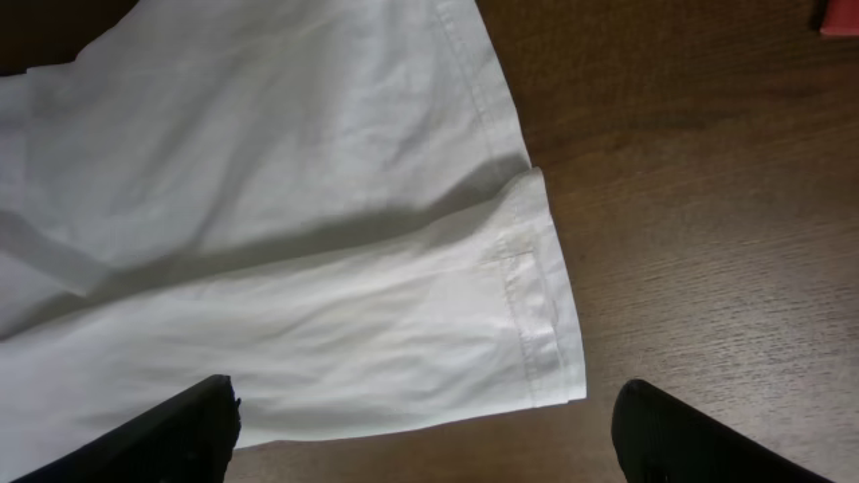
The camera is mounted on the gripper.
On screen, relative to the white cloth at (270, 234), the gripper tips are lower.
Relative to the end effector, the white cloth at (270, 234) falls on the left.
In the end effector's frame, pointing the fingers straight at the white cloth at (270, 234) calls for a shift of 3.9 in left and 1.5 in down.
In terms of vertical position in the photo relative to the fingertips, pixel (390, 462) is further down.
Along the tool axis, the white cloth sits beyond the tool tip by 7.0 in.
